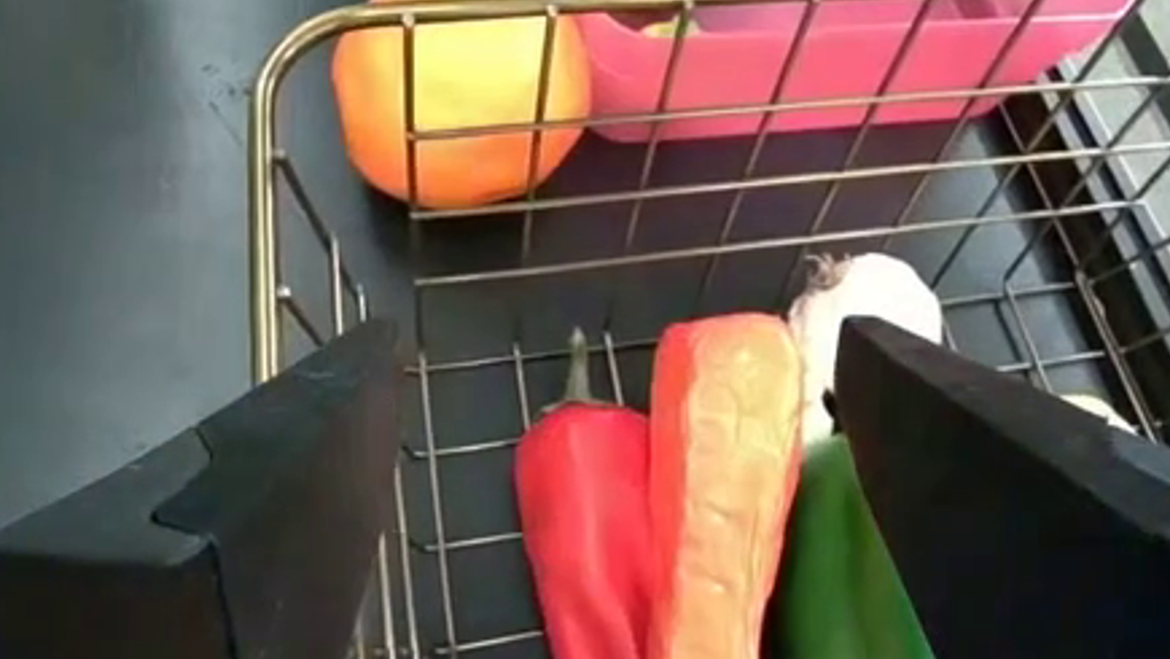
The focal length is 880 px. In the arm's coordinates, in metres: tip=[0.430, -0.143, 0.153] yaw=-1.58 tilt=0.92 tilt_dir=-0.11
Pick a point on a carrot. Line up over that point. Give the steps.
Carrot: pixel (722, 463)
Where the gripper would land: (531, 562)
Gap right in the picture ~ 0.039 m
Gap up in the picture ~ 0.014 m
Picture right, in the arm's axes = (cos(yaw), sin(yaw)) = (cos(-1.58), sin(-1.58)) = (-0.009, -1.000)
Picture up, in the arm's axes = (-sin(yaw), cos(yaw)) = (1.000, -0.009)
Move = gap right * picture right + gap up * picture up = 0.039 * (-0.009, -1.000) + 0.014 * (1.000, -0.009) = (0.014, -0.039) m
Target = tip + move = (0.430, -0.143) + (0.014, -0.039) = (0.444, -0.182) m
Distance to move = sqrt(0.014**2 + (-0.039)**2) = 0.041 m
Lined up already (within 0.02 m)? 0.041 >= 0.02, so no
